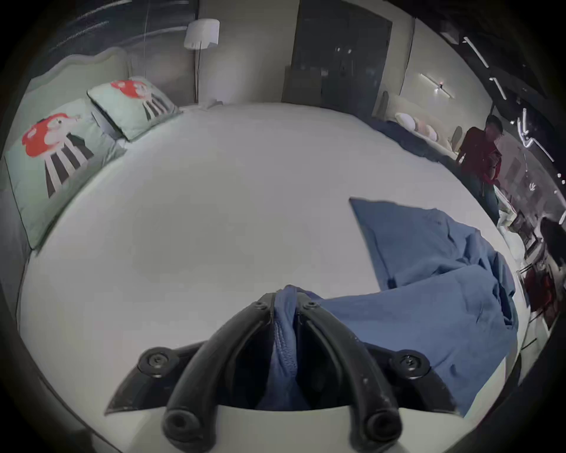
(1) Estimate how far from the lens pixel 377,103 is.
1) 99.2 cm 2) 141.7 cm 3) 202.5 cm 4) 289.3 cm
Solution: 3
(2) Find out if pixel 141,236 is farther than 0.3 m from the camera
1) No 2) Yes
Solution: 1
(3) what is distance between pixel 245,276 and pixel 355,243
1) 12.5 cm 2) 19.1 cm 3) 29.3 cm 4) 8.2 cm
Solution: 1
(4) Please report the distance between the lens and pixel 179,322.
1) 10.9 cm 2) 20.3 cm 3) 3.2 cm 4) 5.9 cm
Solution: 1
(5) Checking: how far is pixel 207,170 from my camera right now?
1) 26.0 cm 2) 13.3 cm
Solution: 1
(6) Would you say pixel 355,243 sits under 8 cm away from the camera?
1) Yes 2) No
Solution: 2
